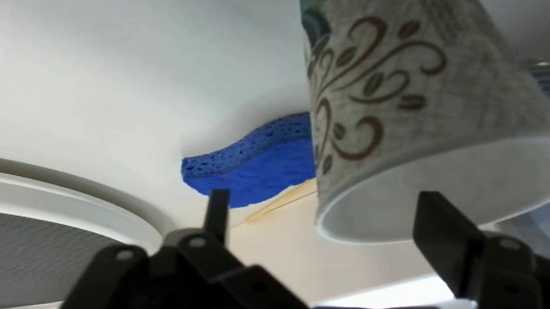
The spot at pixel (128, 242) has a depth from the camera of 38.0 cm.
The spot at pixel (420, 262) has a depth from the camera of 34.7 cm.
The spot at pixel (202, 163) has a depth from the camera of 32.8 cm.
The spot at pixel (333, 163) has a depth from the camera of 13.4 cm.
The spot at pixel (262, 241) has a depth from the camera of 45.9 cm.
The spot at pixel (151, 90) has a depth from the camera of 25.4 cm.
